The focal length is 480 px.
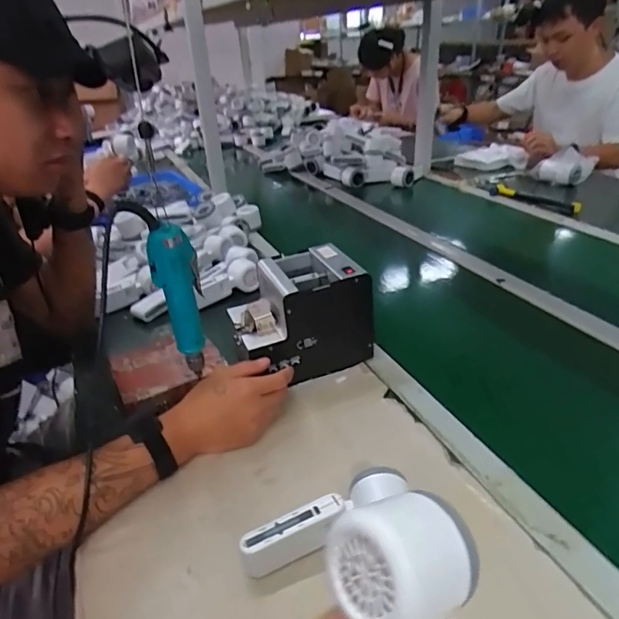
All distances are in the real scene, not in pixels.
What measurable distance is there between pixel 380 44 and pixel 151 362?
178.2 centimetres

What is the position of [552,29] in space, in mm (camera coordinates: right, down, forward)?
(683, -787, 1389)

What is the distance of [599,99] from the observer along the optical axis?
59.69 inches

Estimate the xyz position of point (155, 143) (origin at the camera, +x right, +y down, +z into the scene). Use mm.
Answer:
(-663, -714, 2081)

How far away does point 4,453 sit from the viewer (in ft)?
2.228

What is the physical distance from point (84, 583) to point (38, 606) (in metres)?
0.180

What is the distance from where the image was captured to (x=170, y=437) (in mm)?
528

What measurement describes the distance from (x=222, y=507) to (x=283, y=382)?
0.161 m

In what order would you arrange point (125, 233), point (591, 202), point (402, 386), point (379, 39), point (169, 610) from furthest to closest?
point (379, 39) > point (591, 202) > point (125, 233) > point (402, 386) > point (169, 610)

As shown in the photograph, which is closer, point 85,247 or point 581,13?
point 85,247

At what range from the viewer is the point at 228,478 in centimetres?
53.6

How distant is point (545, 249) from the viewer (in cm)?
158.9

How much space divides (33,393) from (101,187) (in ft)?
1.860

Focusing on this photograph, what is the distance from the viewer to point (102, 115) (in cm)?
228.1

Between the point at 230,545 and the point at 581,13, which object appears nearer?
the point at 230,545

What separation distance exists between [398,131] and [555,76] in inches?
24.47

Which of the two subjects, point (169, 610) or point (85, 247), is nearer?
point (169, 610)

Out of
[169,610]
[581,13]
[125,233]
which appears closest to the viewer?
[169,610]

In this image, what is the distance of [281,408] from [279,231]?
4.494 feet

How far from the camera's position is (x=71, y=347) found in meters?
0.797

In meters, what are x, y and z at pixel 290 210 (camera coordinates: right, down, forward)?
(-0.069, -0.358, 1.750)

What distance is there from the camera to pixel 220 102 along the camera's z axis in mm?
2101

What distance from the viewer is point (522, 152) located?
1.498 metres
